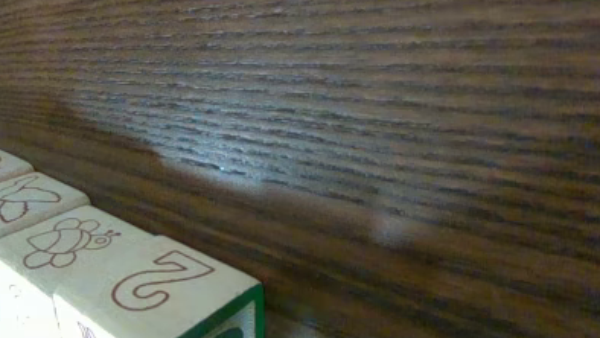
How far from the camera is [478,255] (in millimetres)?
71

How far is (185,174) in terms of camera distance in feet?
0.340

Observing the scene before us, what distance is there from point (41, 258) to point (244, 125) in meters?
0.055

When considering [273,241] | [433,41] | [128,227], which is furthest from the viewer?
[128,227]

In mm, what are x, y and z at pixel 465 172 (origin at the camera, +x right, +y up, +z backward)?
(22, -1, -70)

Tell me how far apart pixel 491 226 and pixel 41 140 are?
0.123 meters

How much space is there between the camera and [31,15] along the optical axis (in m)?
0.122

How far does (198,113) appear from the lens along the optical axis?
96 millimetres

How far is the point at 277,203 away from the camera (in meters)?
0.091

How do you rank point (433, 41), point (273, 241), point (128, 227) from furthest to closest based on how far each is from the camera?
point (128, 227), point (273, 241), point (433, 41)

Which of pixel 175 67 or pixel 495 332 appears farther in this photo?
pixel 175 67

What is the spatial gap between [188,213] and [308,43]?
4.9 cm

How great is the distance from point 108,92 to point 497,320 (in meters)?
0.091

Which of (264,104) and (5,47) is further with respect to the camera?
(5,47)

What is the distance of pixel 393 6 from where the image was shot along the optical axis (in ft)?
0.225

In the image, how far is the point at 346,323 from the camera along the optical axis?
8.9 cm

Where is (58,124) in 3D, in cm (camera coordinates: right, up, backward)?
(-6.6, 1.2, -12.9)

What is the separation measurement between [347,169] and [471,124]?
0.020 meters

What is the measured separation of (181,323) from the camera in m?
0.082

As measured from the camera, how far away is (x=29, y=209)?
0.119m

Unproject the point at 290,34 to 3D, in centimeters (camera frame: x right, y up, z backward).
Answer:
(-0.2, 2.1, -7.9)

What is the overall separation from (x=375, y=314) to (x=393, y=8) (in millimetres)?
49
